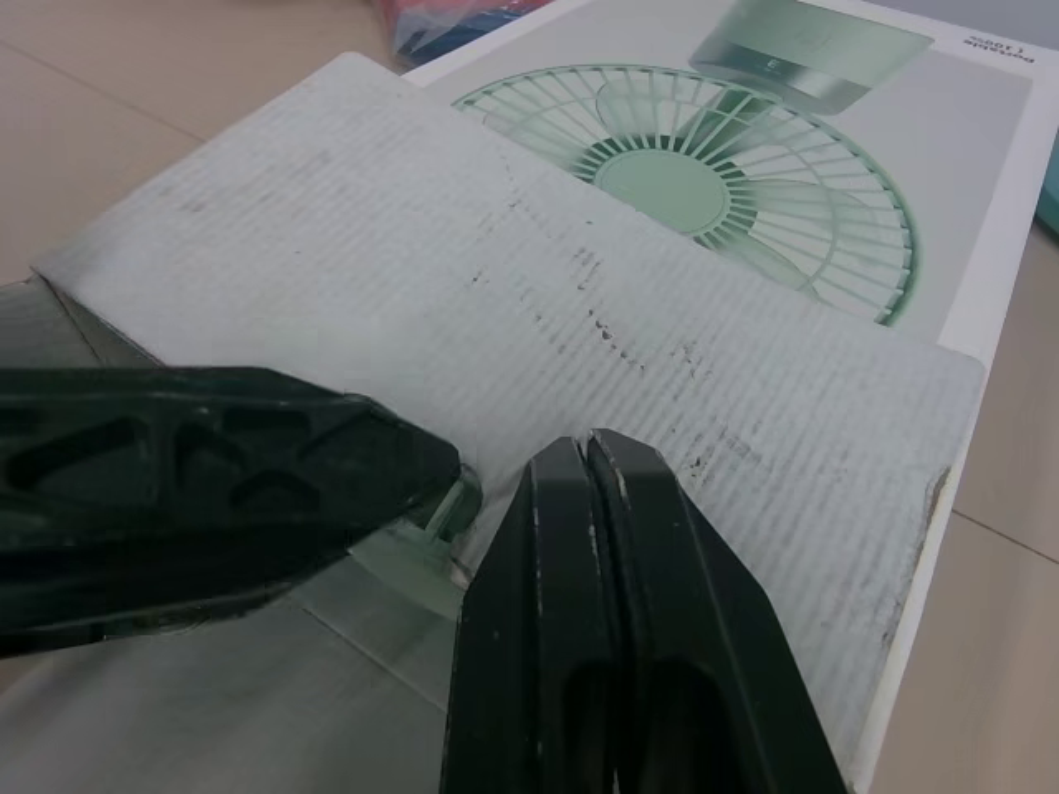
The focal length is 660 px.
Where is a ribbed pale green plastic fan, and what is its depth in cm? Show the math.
Location: (740, 172)
Endpoints: (530, 72), (916, 257)
Size in the image = √((916 - 530)² + (257 - 72)²) = 428 px
Actual size ≈ 10.4 cm
Distance = focal length · actual size / size in the image = 660 · 10.4 / 428 = 16.0 cm
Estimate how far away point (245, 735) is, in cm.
14.8
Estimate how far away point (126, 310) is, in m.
0.11
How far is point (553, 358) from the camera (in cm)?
11.3
